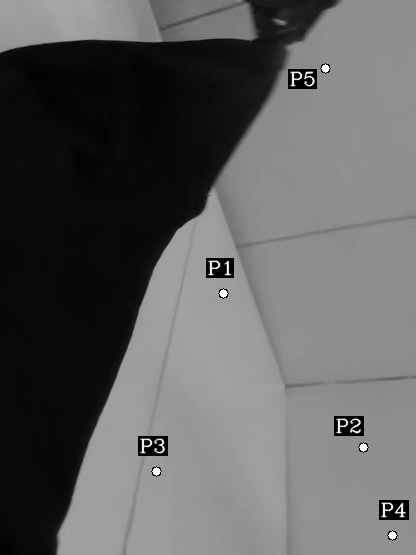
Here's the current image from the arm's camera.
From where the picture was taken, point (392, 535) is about 909 mm away.
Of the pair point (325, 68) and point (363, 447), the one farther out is point (363, 447).
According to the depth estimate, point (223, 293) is 838 mm from the camera.
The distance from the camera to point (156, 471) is 492 mm.
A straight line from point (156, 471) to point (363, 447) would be 672 mm long.
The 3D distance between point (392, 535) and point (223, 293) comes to 513 mm.
